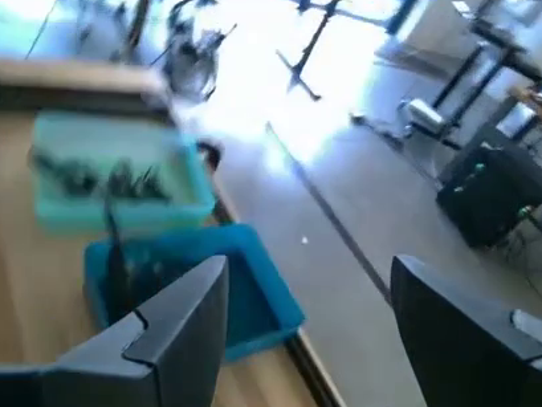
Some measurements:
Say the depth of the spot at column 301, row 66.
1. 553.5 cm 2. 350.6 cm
2.
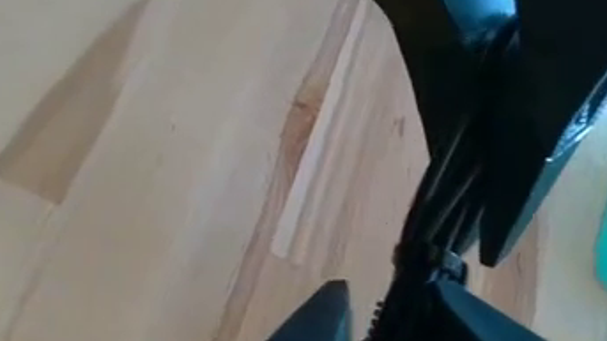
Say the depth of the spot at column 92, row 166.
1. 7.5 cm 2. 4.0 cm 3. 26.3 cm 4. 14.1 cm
3.
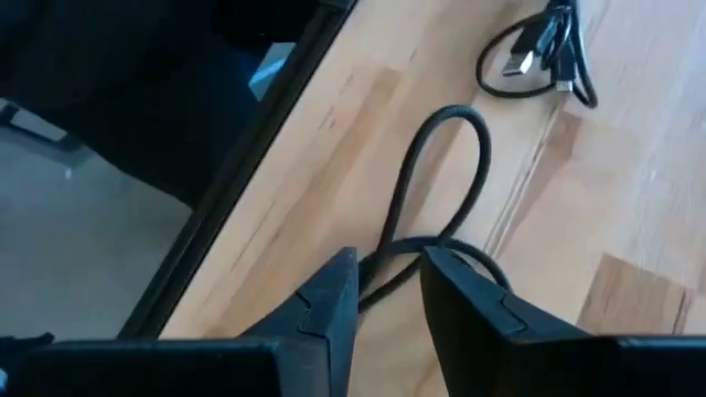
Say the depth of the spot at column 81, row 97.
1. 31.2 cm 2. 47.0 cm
2.
